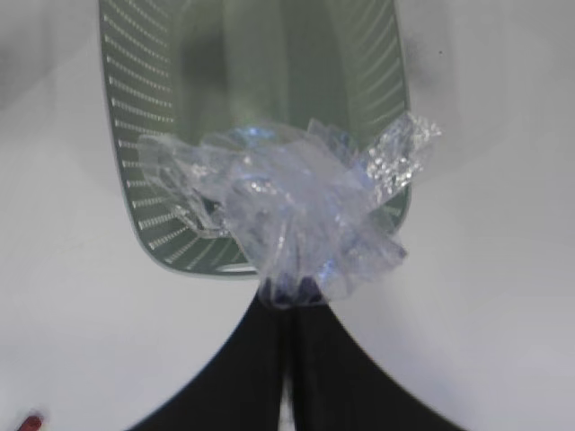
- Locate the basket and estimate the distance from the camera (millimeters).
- (145, 108), 282 mm
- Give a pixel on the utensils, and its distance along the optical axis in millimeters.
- I can't find the utensils in this picture.
